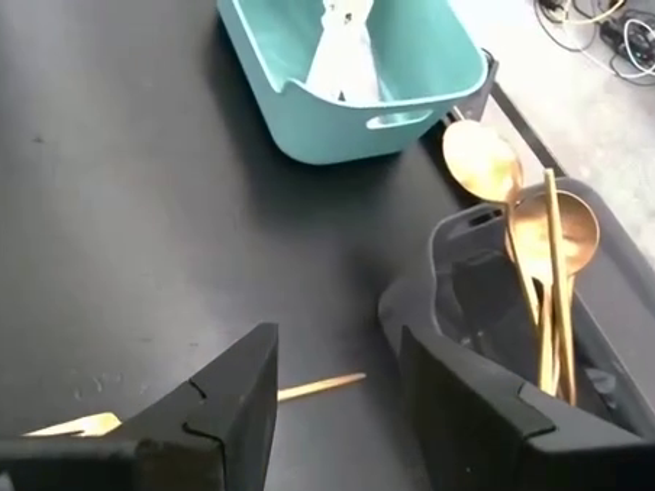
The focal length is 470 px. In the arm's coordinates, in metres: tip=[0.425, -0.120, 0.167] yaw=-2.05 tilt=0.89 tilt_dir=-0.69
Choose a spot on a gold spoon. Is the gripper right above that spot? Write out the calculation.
Gold spoon: pixel (483, 161)
Going straight down, the gripper lands at: (243, 440)
Error right in the image: about 0.112 m
Error up in the image: about 0.138 m
Image right, in the arm's axes = (cos(yaw), sin(yaw)) = (cos(-2.05), sin(-2.05)) = (-0.461, -0.887)
Image up, in the arm's axes = (-sin(yaw), cos(yaw)) = (0.887, -0.461)
Move = error right * image right + error up * image up = 0.112 * (-0.461, -0.887) + 0.138 * (0.887, -0.461) = (0.071, -0.163) m
Goal = tip + move = (0.425, -0.120) + (0.071, -0.163) = (0.496, -0.283) m
Length of the move = sqrt(0.071^2 + (-0.163)^2) = 0.178 m
Lined up (within 0.02 m)? 0.178 >= 0.02, so no
